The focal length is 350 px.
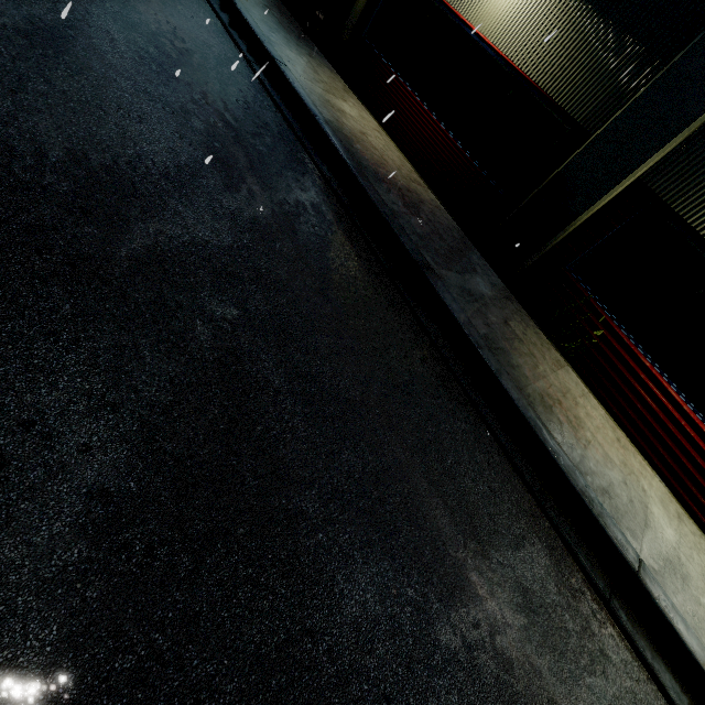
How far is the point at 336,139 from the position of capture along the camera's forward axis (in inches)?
228

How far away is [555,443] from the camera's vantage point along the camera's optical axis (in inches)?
160

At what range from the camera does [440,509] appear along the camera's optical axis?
2.82 m

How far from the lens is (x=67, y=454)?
164 cm

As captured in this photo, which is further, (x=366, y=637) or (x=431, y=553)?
(x=431, y=553)

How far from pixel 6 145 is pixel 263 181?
7.56 ft

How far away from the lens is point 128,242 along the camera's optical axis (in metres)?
2.53

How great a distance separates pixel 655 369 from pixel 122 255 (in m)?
7.48

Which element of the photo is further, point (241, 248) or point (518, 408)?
point (518, 408)

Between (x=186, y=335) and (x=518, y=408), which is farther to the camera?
(x=518, y=408)

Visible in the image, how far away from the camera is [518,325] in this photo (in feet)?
19.1

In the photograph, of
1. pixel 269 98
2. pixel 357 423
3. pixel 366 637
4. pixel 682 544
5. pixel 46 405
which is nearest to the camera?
pixel 46 405

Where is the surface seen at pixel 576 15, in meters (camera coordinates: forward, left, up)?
(6.08, -3.87, 5.80)

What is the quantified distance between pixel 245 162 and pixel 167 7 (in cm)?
388

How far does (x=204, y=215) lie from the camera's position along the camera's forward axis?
3199 millimetres

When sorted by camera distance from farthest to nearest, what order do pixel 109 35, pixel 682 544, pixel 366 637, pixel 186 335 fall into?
pixel 682 544 → pixel 109 35 → pixel 186 335 → pixel 366 637

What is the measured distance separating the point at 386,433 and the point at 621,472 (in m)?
3.97

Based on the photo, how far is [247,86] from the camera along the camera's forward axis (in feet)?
18.5

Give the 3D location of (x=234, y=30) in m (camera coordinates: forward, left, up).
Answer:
(6.68, 2.24, 6.11)

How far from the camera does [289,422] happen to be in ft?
8.06

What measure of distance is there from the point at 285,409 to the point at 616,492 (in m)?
4.31

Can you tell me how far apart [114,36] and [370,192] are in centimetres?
349

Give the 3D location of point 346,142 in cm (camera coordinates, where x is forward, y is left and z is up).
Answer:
(608, 10, 362)
